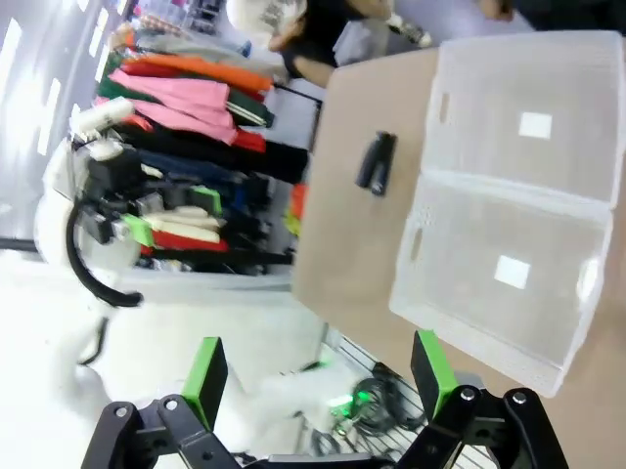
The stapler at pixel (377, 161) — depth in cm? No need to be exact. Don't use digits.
sixty-four centimetres
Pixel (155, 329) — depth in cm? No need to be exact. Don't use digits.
one hundred sixty-three centimetres
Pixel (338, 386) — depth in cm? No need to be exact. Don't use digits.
eighty-five centimetres
